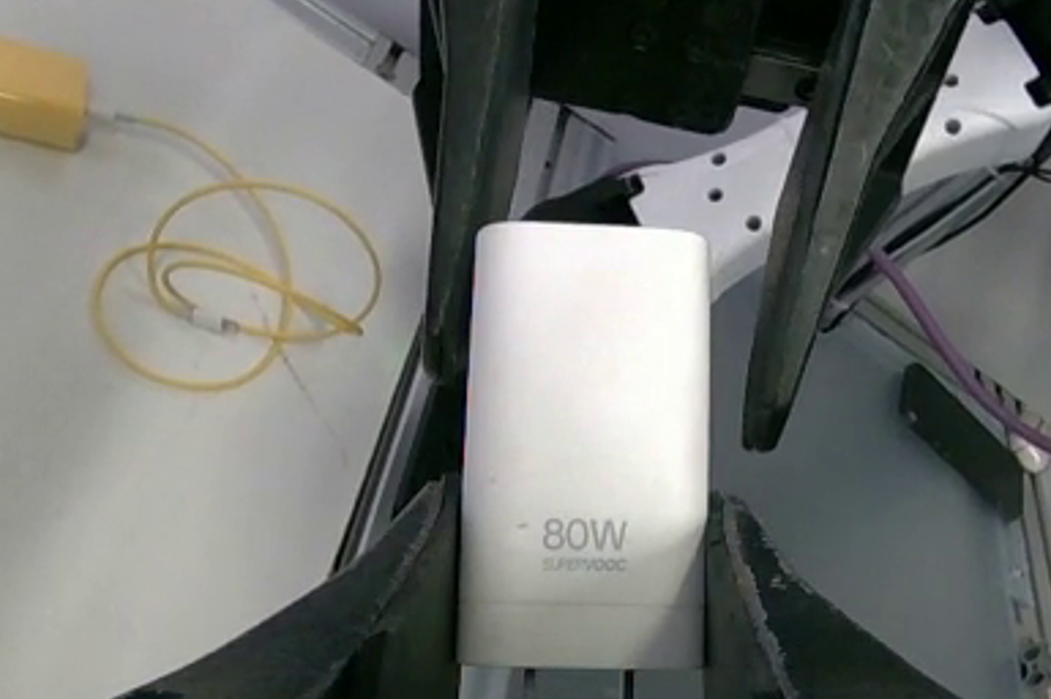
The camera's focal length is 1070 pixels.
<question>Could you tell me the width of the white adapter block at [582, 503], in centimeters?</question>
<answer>That'd be about 3.0 cm.</answer>
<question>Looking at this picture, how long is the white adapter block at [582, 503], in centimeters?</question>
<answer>My estimate is 5.4 cm.</answer>
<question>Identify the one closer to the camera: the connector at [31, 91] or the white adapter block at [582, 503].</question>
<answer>The white adapter block sits closer.</answer>
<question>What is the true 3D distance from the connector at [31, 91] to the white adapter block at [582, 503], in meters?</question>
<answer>Estimated: 0.466 m.</answer>
